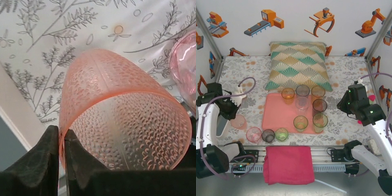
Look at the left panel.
How far away does the spot at [63, 57] sit from the point where this was shot? (Unit: inches) Roughly is fine.

10

Let me know the depth of the spot at [47, 89]. (Unit: inches) Roughly is fine.

10

From where this photo was taken, how far away is the spot at [153, 63]? (Unit: inches) Roughly is fine.

10

what is distance of the spot at [9, 2] to the camera
(Unit: inches) Roughly is fine.

8

I'd like the distance from the camera to the spot at [152, 55]. (Unit: inches) Roughly is fine.

10

So how far away from us is the spot at [89, 32] in this picture? (Unit: inches) Roughly is fine.

9

I want to know how far the spot at [47, 89] is from the spot at [153, 63]. (Unit: inches) Roughly is fine.

5

How far is the spot at [116, 30] from where the picture was taken? (Unit: inches) Roughly is fine.

10

